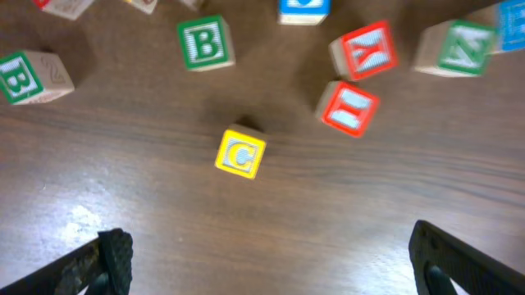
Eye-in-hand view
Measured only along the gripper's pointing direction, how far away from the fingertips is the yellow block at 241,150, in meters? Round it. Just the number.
0.10
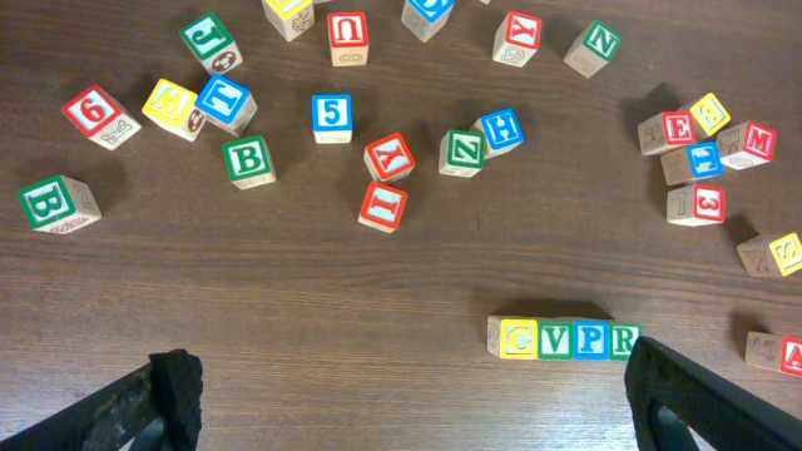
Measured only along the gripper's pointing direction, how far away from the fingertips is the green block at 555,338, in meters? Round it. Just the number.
0.18
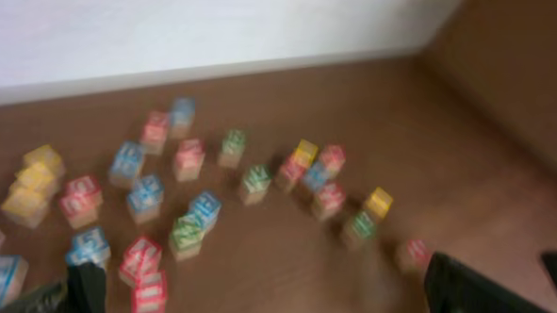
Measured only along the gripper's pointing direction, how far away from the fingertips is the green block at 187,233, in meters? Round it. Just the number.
0.23
